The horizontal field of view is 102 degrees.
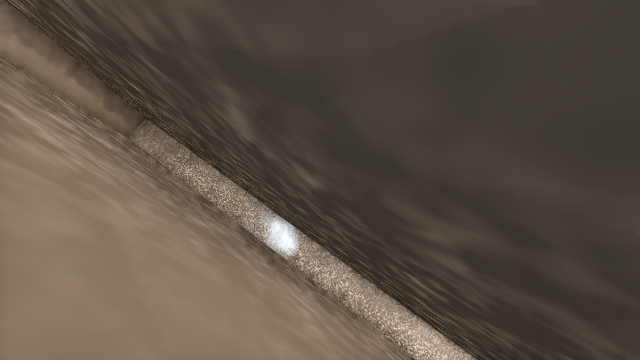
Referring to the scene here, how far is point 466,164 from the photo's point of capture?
0.273 ft

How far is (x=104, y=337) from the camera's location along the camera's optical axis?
0.317 feet

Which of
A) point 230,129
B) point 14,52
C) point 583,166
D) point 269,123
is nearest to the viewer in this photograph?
point 583,166

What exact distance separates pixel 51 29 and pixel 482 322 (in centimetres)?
89.8

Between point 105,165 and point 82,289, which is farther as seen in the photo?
point 105,165

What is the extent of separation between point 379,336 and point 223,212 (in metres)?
0.701

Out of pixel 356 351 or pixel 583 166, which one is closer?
pixel 583 166

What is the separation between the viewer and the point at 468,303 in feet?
0.814

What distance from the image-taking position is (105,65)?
1.542 ft

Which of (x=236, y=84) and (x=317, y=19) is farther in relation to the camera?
(x=236, y=84)

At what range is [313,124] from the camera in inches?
5.11

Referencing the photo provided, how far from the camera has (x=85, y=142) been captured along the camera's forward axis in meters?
0.414

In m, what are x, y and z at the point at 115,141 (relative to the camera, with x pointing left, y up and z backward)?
(0.566, 0.107, -0.718)

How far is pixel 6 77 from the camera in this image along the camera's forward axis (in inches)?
18.29

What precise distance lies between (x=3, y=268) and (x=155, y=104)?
0.478m

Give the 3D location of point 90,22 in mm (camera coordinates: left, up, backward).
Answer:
(223, 153, -252)

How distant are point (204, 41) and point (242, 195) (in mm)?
981

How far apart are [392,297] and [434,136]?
37.81 inches

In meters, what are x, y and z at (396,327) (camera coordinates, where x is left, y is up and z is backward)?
(-0.264, -0.509, -0.896)

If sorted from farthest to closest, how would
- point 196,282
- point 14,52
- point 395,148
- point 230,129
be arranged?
point 14,52 → point 230,129 → point 196,282 → point 395,148

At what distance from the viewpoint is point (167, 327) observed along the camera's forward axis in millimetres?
128

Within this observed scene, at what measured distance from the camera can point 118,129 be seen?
111.6 cm
